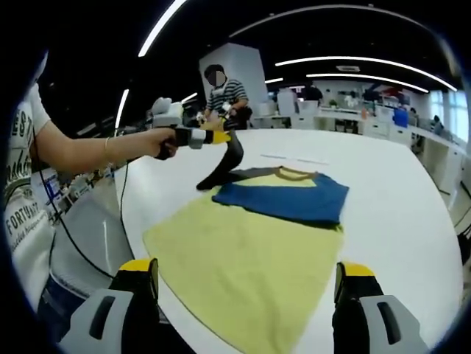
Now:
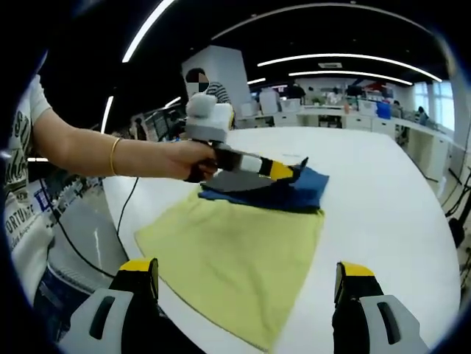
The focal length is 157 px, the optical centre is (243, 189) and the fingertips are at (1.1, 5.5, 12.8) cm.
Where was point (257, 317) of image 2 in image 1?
[265, 334]
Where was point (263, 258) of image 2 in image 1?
[276, 271]
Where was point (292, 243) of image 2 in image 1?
[308, 259]
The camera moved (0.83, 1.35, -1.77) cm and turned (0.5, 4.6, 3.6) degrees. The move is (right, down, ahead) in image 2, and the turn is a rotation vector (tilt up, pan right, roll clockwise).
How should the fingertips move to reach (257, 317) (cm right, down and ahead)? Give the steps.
Match in image 1: (265, 334)
Lens distortion: too large to triangulate
Estimated depth ~ 13.5 cm
Right of the camera ~ 1.7 cm
Down from the camera ~ 14.7 cm
Offset = (right, down, depth) - fingertips = (1.7, 14.7, 13.5) - (1.1, 5.5, 12.8) = (0.6, 9.2, 0.7) cm
Between the fingers? no
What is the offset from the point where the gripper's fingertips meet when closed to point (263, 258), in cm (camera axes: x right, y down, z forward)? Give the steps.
Match in image 1: (276, 271)
Lens distortion: too large to triangulate
Estimated depth ~ 20.8 cm
Right of the camera ~ 2.9 cm
Down from the camera ~ 9.9 cm
Offset = (right, down, depth) - fingertips = (2.9, 9.9, 20.8) - (1.1, 5.5, 12.8) = (1.8, 4.4, 8.0) cm
Between the fingers? no
